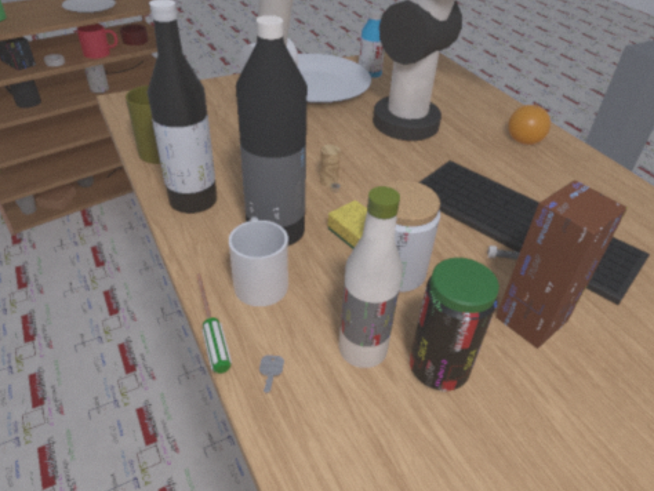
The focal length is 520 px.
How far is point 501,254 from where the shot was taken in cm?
76.2

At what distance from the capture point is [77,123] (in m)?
2.142

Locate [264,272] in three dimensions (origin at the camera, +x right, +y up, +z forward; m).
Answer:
(-0.076, -0.033, 0.646)

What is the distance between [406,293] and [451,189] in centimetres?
24.5

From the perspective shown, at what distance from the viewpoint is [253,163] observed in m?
0.679

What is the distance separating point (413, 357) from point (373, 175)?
0.406 meters

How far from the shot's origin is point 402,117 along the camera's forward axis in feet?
3.311

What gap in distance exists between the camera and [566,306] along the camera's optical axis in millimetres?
626

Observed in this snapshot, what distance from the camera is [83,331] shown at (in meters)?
1.754

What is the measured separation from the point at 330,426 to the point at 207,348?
6.68 inches

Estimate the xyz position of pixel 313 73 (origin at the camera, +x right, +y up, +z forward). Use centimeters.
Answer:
(-3.0, 39.9, 121.2)

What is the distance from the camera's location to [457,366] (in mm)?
563

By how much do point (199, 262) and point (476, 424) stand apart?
0.418 m

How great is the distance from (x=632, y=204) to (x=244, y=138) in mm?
674

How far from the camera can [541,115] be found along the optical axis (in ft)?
3.196

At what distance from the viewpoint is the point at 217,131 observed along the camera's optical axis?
1007 mm

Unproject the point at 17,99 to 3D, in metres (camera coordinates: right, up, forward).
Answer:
(-1.105, 0.520, 1.907)
